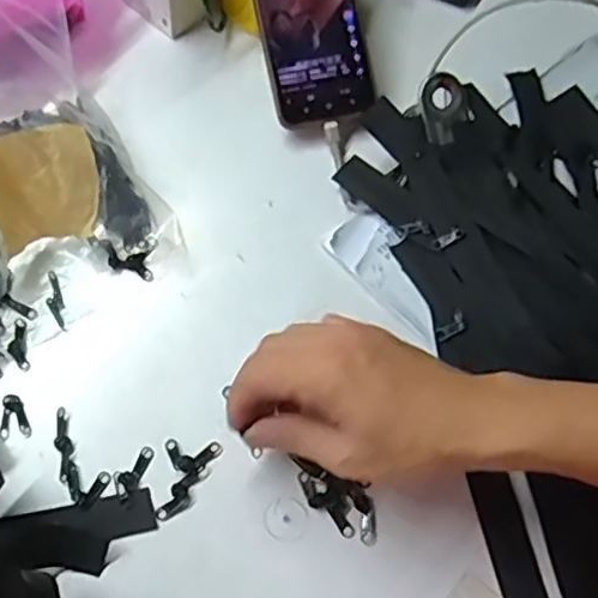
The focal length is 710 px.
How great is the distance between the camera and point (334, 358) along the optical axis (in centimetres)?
35.6

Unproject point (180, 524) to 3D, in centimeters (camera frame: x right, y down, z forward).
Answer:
(-6.8, 13.0, 40.1)

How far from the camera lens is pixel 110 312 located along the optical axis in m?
0.469

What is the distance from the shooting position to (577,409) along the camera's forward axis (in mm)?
347

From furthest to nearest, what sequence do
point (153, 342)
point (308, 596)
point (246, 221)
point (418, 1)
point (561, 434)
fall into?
point (418, 1) > point (246, 221) > point (153, 342) > point (308, 596) > point (561, 434)

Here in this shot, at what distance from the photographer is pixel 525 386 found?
0.360 meters

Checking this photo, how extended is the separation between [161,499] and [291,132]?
0.284 metres

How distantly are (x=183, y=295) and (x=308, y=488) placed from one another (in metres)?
0.154

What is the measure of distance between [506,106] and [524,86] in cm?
2.8

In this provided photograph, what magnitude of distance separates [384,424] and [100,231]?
25.9 cm

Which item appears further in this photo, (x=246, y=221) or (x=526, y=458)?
(x=246, y=221)

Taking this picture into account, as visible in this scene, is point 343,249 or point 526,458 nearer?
point 526,458

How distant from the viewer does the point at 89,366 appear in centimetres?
44.9

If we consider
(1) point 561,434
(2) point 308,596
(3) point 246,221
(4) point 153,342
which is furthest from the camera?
(3) point 246,221

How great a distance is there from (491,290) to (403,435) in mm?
148

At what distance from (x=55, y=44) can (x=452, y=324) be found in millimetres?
351

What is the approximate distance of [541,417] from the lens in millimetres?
341

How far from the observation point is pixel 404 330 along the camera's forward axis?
18.50 inches

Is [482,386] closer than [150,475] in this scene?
Yes

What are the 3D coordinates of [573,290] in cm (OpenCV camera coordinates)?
(17.1, -0.5, 45.5)

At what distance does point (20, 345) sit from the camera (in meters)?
0.452

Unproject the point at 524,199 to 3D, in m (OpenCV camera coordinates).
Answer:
(0.156, -0.068, 0.506)

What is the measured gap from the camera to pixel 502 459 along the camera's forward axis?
33.9 cm
